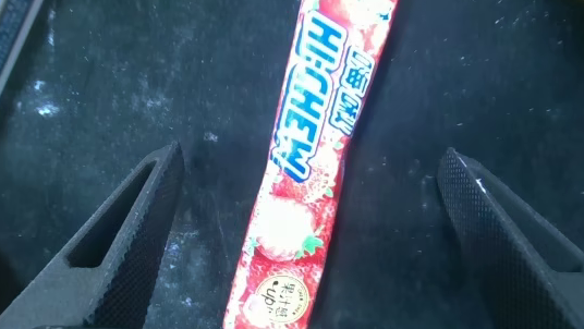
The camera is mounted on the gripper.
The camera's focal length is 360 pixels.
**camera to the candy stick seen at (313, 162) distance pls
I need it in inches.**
about 4.6 in

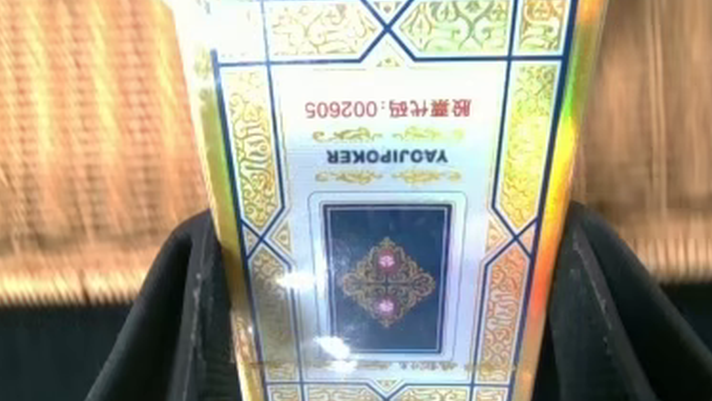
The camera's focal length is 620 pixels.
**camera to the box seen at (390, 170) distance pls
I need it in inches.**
about 3.9 in

